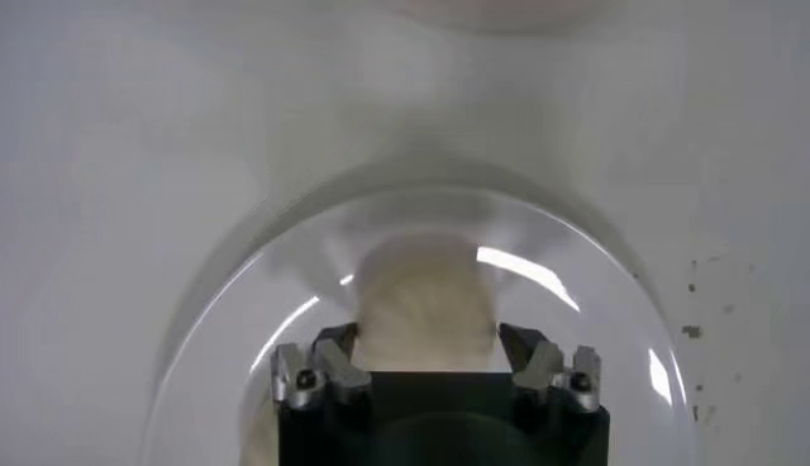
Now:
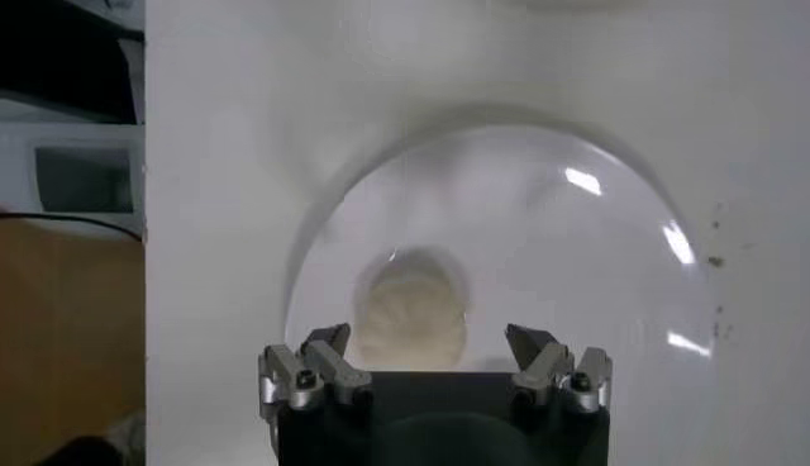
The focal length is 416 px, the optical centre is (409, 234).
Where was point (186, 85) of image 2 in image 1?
out of view
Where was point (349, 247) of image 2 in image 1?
[230, 350]
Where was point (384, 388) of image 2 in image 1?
on the gripper
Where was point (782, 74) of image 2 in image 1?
[758, 104]
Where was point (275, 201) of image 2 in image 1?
[132, 292]
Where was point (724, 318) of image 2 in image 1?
[705, 397]
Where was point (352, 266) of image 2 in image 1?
[235, 374]
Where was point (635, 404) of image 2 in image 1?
out of view
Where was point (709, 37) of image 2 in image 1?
[674, 62]
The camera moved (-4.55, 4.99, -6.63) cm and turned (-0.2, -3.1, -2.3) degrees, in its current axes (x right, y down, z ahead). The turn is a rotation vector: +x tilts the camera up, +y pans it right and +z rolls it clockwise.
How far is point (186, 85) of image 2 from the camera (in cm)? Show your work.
In image 1: out of view, so can't triangulate
Depth by eye ≈ 30.2 cm
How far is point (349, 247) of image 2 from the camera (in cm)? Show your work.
In image 1: (230, 350)
Lens distortion: small
Corrected for the turn = (230, 350) rotated by (0.2, 3.1, 2.3) degrees = (252, 339)
Shift in x = 252 - 349 = -97 px
Pixels from centre = 252 - 409 = -157 px
Depth = (focal length · move right - pixels from centre · move ahead) / shift = (416 · (-4.55) - (-157) · (-6.63)) / (-97) = (-1892.8 - 1040.91) / (-97) = -2933.71 / (-97) = 30.2 cm
